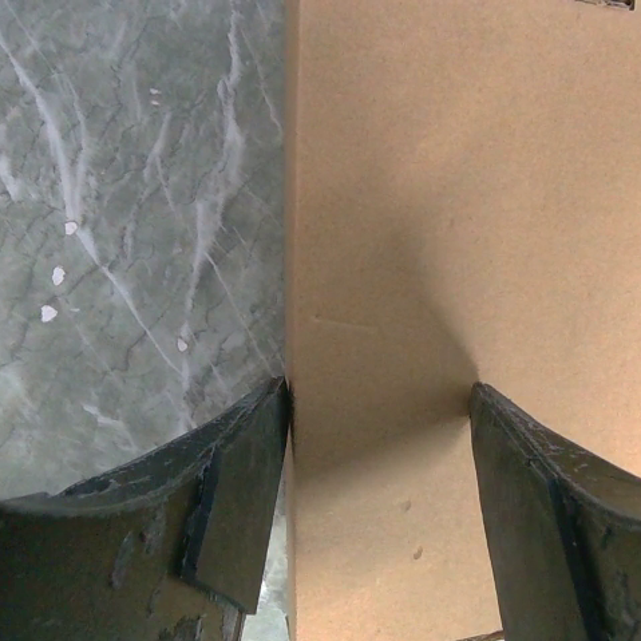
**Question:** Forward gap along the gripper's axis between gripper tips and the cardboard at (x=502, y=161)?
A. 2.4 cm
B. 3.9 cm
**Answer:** B

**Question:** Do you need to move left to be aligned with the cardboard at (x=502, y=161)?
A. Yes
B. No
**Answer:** B

